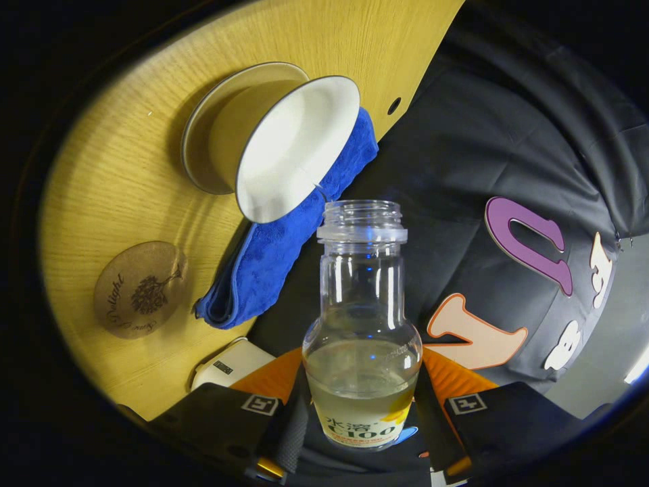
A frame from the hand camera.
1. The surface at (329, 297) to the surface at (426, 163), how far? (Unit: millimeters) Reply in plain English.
As the crow flies, the surface at (329, 297) to the surface at (426, 163) is 534 mm.
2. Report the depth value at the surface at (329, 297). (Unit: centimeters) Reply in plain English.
The estimated depth of the surface at (329, 297) from the camera is 9.3 cm.
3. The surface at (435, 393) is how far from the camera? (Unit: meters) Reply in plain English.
In camera coordinates, the surface at (435, 393) has a depth of 0.057 m.
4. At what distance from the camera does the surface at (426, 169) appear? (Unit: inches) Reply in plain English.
The z-distance from the camera to the surface at (426, 169) is 18.4 in.
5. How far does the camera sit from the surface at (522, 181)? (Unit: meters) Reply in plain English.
The surface at (522, 181) lies at roughly 0.325 m from the camera.
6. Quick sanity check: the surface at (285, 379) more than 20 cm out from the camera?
No.
